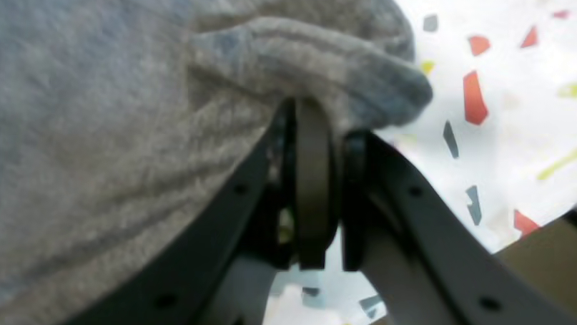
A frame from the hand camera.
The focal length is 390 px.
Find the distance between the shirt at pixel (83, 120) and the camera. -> 5.8 inches.
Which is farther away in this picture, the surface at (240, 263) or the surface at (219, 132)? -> The surface at (219, 132).
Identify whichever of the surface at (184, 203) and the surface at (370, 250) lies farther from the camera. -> The surface at (184, 203).
